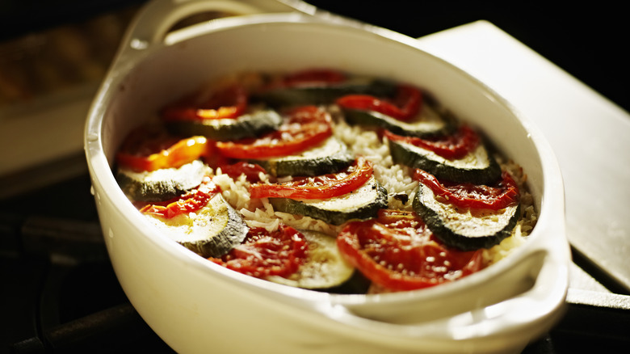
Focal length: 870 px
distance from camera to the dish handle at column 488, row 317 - 30.6 centimetres
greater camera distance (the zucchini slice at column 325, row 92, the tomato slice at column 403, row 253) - the zucchini slice
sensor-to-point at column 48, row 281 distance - 43.6 centimetres
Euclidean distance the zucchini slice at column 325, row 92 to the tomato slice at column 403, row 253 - 15.2 centimetres
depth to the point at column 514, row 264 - 32.4 centimetres
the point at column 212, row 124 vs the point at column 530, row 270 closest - the point at column 530, row 270
